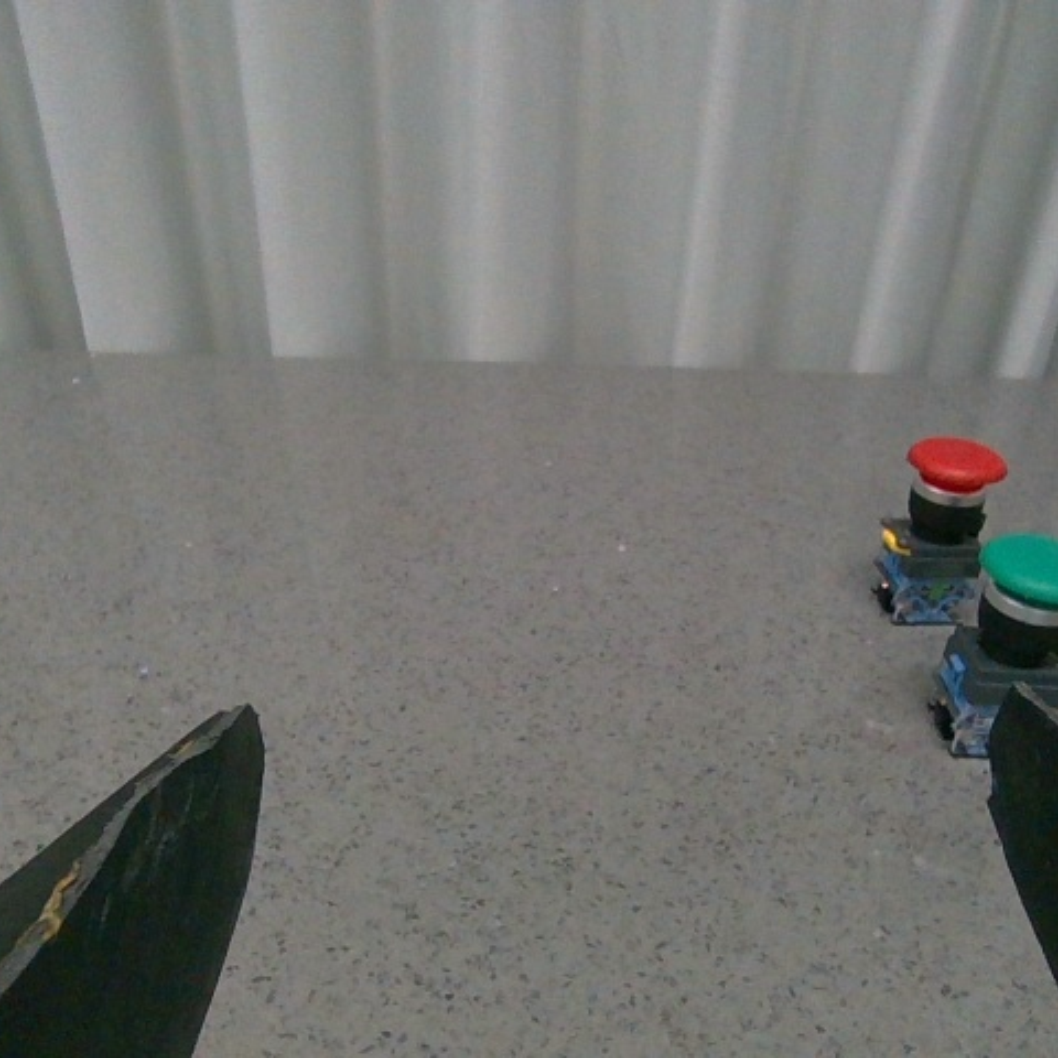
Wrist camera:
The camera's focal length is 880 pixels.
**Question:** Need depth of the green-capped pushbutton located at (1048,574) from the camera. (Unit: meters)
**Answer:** The green-capped pushbutton located at (1048,574) has a depth from the camera of 0.278 meters.

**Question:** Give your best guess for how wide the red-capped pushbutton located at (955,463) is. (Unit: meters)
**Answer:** The width of the red-capped pushbutton located at (955,463) is 0.036 meters.

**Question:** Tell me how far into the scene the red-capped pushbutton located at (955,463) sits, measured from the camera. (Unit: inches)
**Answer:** In camera coordinates, the red-capped pushbutton located at (955,463) has a depth of 13.8 inches.

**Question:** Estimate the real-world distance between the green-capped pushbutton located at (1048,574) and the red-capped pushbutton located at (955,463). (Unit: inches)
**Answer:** Between the green-capped pushbutton located at (1048,574) and the red-capped pushbutton located at (955,463), the distance is 3.3 inches.

